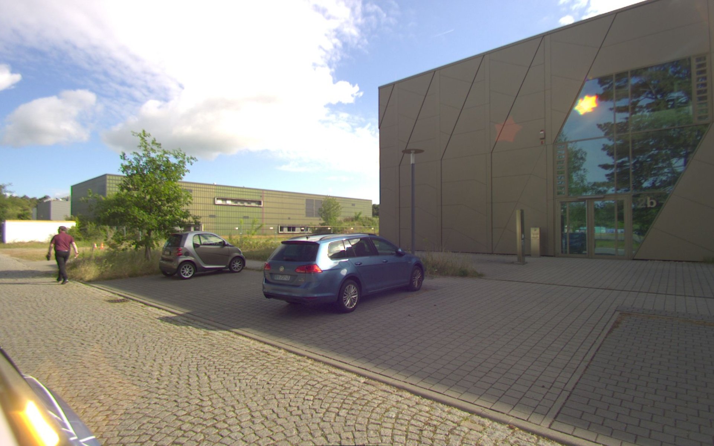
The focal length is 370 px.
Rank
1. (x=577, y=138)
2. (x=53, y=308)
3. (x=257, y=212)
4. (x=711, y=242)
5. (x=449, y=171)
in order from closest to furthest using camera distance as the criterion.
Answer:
(x=53, y=308) < (x=711, y=242) < (x=577, y=138) < (x=449, y=171) < (x=257, y=212)

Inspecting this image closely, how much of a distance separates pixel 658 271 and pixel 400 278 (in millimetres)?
8658

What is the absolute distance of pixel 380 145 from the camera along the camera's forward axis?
22858mm

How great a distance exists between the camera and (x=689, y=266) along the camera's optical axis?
1192 centimetres

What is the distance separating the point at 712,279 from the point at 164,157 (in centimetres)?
1869

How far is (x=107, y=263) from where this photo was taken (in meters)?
14.8

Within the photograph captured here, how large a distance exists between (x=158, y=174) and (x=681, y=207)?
20.0m

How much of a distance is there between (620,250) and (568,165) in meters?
3.96

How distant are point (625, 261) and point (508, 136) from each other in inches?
286

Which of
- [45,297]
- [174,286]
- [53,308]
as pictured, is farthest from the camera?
[174,286]

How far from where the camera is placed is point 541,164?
1675 cm

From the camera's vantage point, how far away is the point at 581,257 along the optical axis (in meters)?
15.7

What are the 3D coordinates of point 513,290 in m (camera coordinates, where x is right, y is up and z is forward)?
(3.80, -1.57, 8.74)

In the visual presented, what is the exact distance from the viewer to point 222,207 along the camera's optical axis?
7318 centimetres

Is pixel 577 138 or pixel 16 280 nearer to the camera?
pixel 16 280

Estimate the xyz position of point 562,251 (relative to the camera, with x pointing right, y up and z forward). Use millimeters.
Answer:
(9207, -1257, 16180)

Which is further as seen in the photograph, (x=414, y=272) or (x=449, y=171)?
(x=449, y=171)

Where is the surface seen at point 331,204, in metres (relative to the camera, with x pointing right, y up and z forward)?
(-3.88, 3.22, 72.05)

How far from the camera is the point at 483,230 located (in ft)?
60.5

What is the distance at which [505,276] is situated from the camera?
11.2 m

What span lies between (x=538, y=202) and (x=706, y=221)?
18.2ft

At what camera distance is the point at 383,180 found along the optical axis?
2262 cm

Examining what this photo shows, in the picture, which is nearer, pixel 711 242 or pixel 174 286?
pixel 174 286
